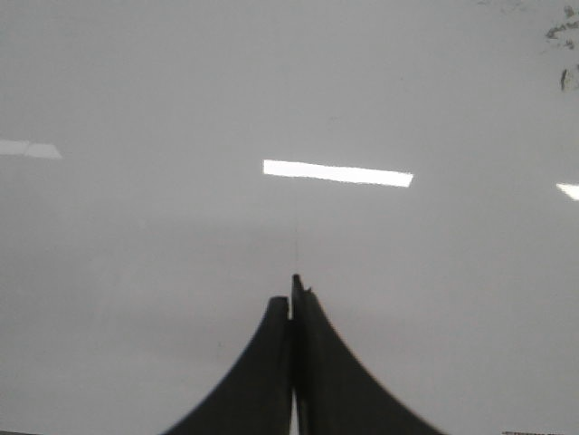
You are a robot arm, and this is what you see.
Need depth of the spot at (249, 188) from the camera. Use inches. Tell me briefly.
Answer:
Looking through the camera, the spot at (249, 188) is about 12.0 in away.
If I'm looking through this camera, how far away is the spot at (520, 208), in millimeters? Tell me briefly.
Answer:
The z-distance from the camera to the spot at (520, 208) is 298 mm.
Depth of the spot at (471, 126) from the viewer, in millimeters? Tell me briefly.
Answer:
In this image, the depth of the spot at (471, 126) is roughly 306 mm.
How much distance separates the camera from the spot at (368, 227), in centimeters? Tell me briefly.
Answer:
The depth of the spot at (368, 227) is 29.8 cm.
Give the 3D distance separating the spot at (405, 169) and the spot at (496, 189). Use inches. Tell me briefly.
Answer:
Going straight from the spot at (405, 169) to the spot at (496, 189) covers 2.4 in.
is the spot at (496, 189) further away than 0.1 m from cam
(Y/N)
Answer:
Y
